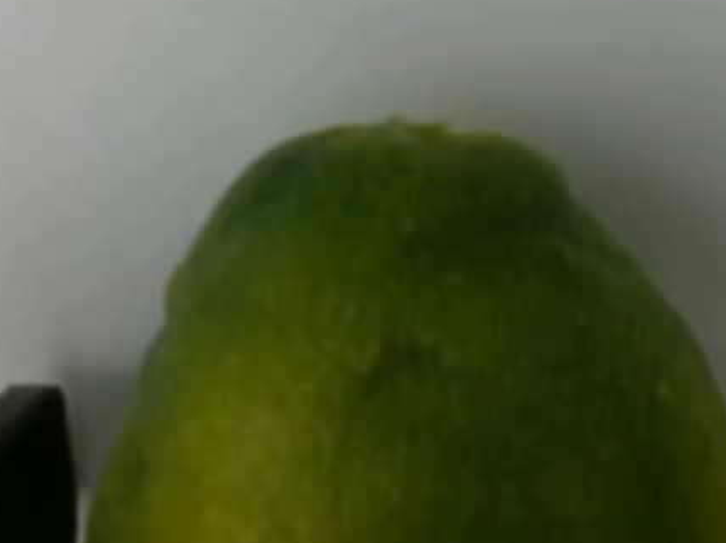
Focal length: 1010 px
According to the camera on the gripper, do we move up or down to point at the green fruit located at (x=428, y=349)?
up
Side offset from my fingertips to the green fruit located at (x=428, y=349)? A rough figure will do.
left 2mm
